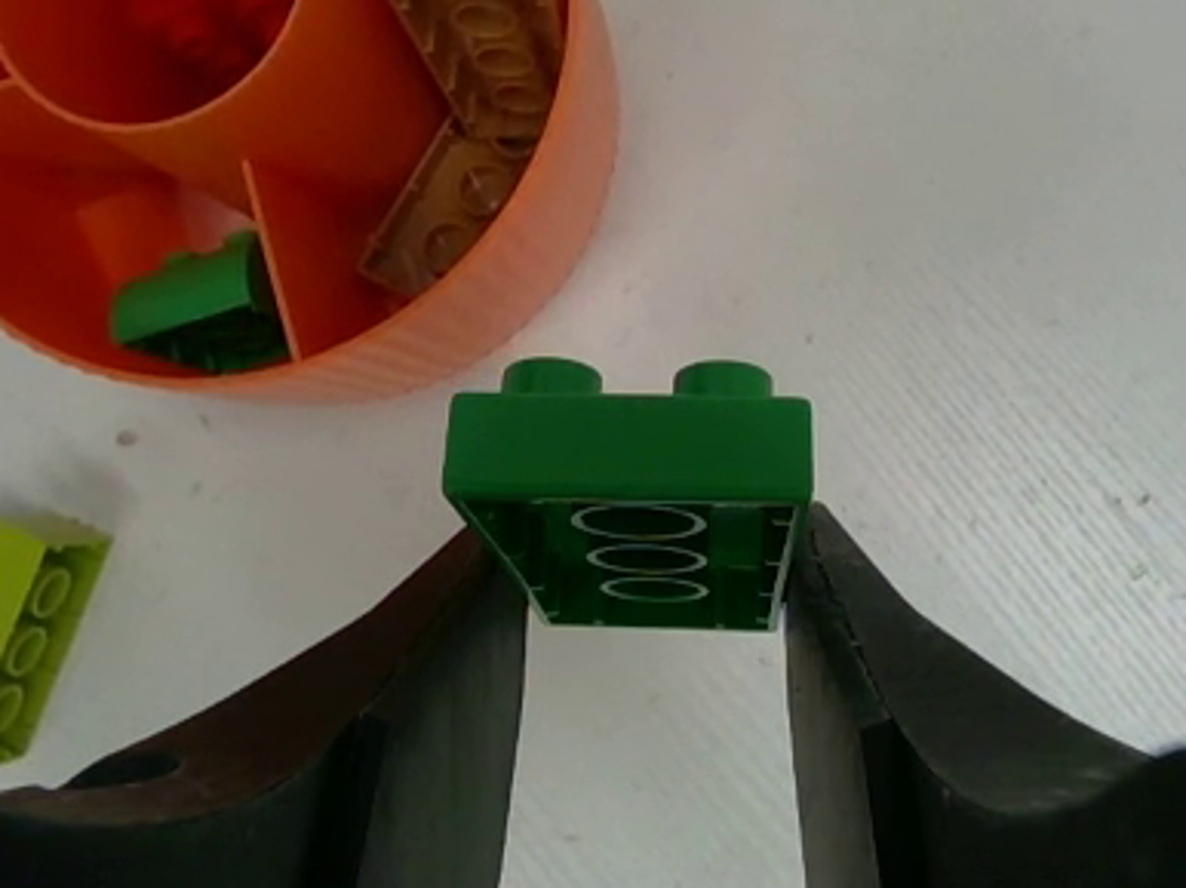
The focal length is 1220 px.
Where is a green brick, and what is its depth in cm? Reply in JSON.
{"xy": [548, 462], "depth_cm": 10.7}
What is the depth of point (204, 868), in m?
0.052
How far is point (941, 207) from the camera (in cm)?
32.0
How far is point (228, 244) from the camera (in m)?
0.266
